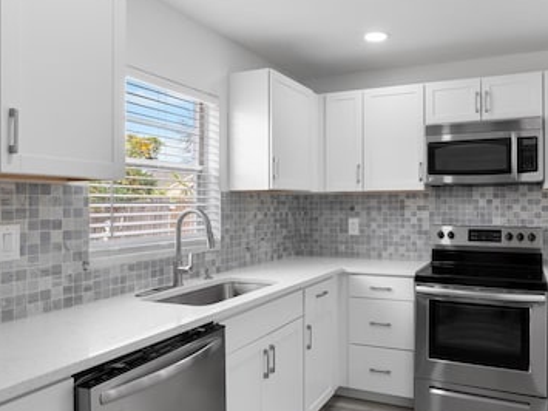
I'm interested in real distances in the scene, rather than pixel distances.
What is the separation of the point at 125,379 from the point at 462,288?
1.92 meters

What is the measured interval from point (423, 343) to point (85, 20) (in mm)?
2390

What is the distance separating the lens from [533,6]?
7.48 ft

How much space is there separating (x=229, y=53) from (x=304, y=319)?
174cm

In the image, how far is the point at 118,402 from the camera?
1.42 metres

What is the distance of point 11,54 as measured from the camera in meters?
1.50

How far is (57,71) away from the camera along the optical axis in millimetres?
1632

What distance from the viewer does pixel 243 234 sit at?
10.3 feet

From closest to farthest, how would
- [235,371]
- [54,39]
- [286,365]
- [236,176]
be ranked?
[54,39] < [235,371] < [286,365] < [236,176]

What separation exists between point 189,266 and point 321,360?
3.30ft

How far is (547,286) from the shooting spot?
2.38 metres

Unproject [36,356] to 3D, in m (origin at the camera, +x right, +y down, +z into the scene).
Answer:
(-0.65, 0.42, 1.41)

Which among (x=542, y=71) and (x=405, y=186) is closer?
(x=542, y=71)

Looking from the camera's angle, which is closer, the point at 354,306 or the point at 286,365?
the point at 286,365

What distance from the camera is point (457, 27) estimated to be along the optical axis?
2.61 metres

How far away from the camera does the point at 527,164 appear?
8.78ft

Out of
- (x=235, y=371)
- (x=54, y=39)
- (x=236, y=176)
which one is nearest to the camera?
(x=54, y=39)

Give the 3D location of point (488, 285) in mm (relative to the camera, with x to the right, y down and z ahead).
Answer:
(1248, 461, 2520)

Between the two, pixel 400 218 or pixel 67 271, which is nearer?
pixel 67 271

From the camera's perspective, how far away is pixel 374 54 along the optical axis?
3.21 meters

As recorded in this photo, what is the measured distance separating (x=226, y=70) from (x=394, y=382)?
2265 mm

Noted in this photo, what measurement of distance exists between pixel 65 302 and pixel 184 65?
1374 millimetres

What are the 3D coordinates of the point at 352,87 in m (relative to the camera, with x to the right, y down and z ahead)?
(0.66, -0.97, 3.71)
